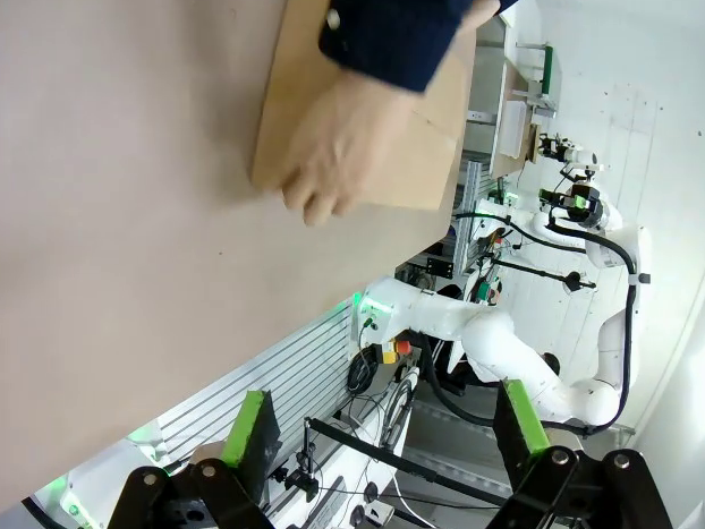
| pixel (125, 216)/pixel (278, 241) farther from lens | Pixel (278, 241) |
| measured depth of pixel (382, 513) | 1316 mm |
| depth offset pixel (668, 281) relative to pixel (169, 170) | 2341 mm |
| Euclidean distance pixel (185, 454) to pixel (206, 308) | 365 mm |
